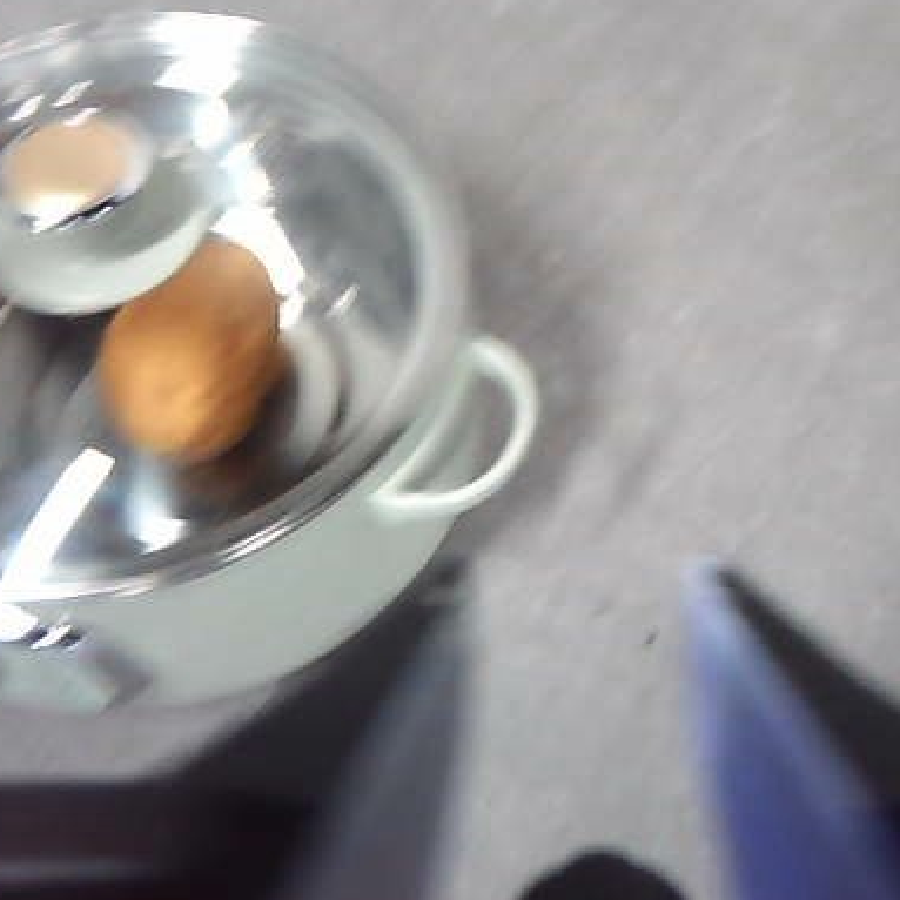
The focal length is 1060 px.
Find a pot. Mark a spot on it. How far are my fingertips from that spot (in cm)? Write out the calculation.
Where the fingertips would meet: pixel (584, 582), depth ≈ 13.4 cm
Pot: pixel (262, 602), depth ≈ 36.3 cm
Forward = object depth − fingertip depth = 36.3 − 13.4 = 22.9 cm
Right of the fingertips ≈ -11.0 cm
Down from the fingertips ≈ 5.1 cm
Total distance = √(forward² + right² + down²) = √(22.9² + (-11.0)² + 5.1²) = 25.9 cm
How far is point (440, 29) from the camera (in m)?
0.636
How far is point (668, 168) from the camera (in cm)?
59.0
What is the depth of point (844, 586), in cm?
47.4
